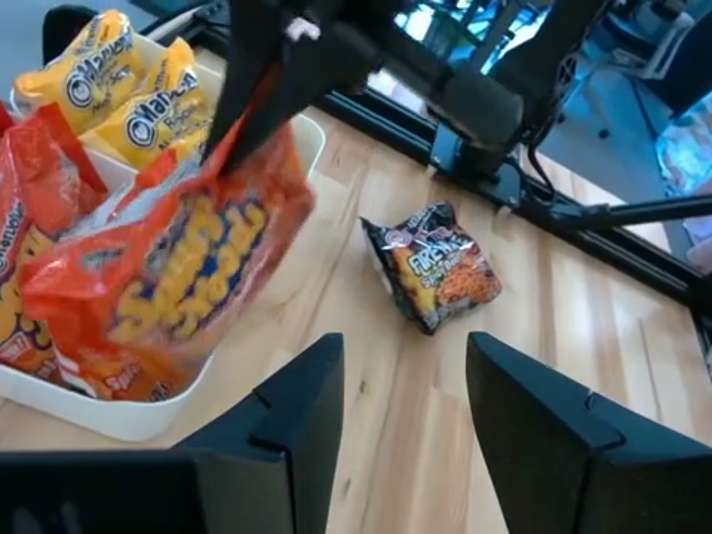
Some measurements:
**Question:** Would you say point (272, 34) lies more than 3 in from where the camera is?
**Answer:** Yes

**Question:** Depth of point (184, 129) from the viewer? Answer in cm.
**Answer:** 34.7 cm

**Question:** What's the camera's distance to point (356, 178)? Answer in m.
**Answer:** 0.543 m

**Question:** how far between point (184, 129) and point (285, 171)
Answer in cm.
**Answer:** 15.1 cm

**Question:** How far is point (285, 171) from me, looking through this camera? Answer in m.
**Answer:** 0.237 m

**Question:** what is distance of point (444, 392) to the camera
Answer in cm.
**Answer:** 41.0 cm

